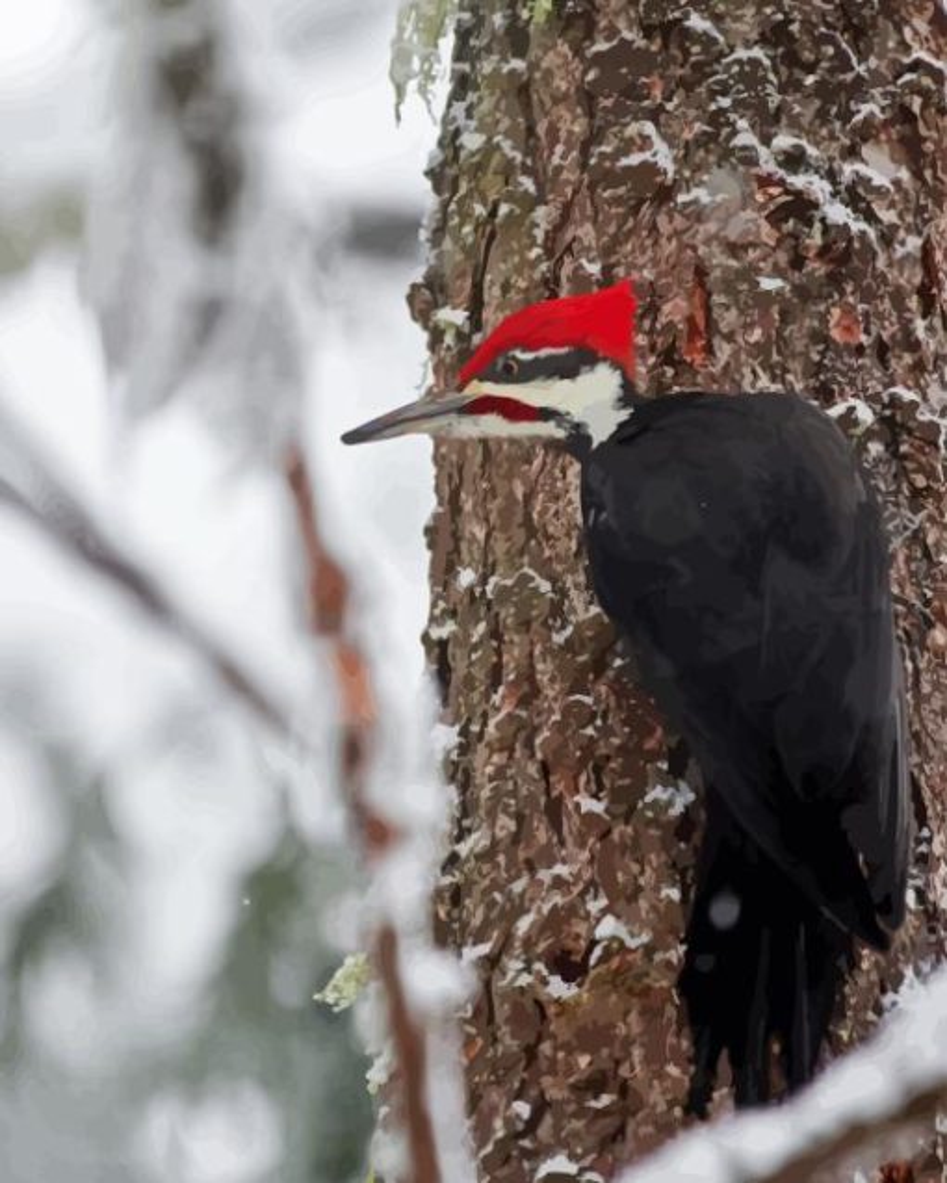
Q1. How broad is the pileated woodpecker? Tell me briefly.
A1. 0.12 m wide.

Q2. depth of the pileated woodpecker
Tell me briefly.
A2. Close to 1.24 m.

